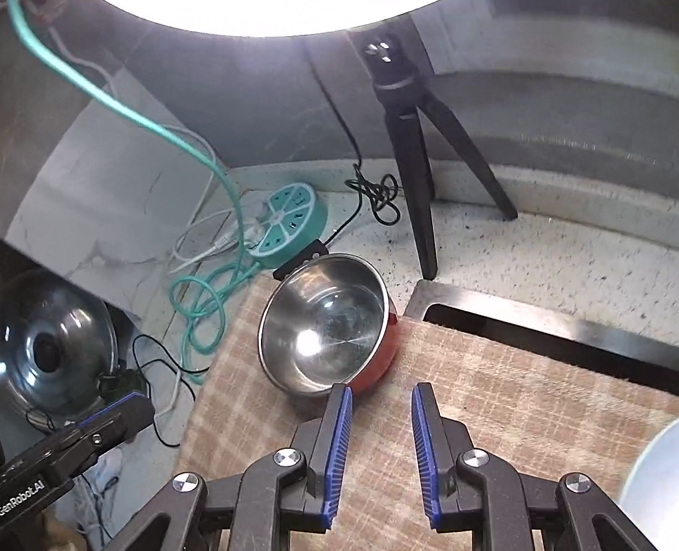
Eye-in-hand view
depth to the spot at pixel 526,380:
19.4 centimetres.
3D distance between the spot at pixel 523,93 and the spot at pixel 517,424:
29.0 centimetres.
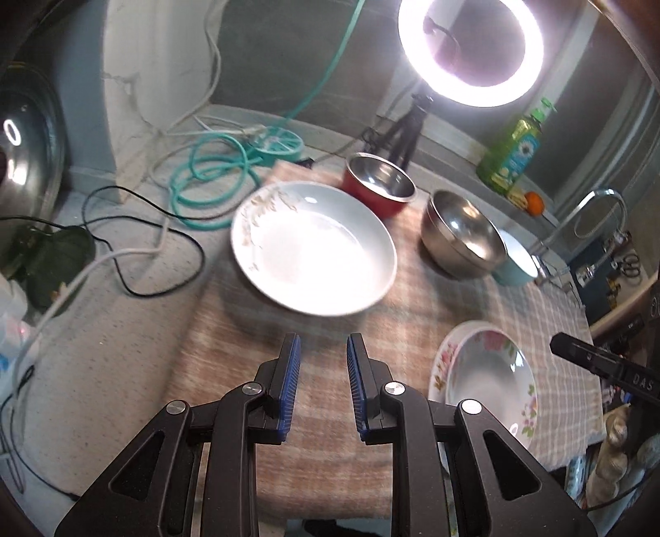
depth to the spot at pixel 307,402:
19.9 centimetres.
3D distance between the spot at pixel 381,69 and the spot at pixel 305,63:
14.4 centimetres.
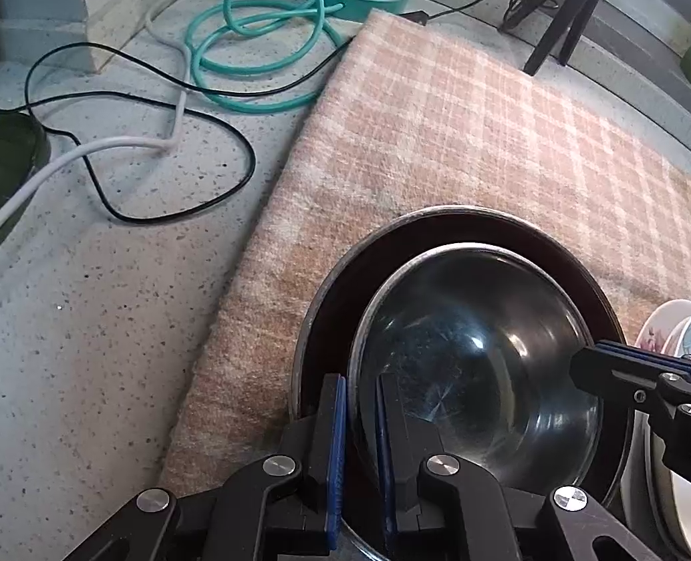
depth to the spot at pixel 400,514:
6.8 centimetres.
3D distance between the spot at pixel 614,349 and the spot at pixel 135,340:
23.7 centimetres.
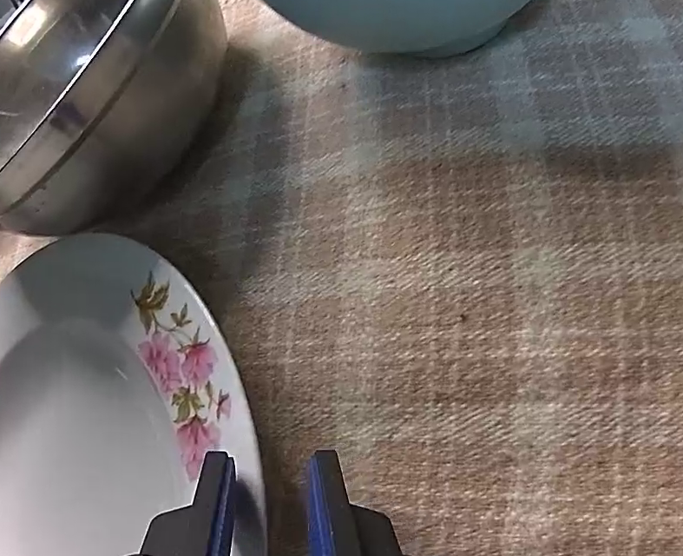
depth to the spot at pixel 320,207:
16.8 centimetres.
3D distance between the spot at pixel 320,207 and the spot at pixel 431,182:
3.6 centimetres.
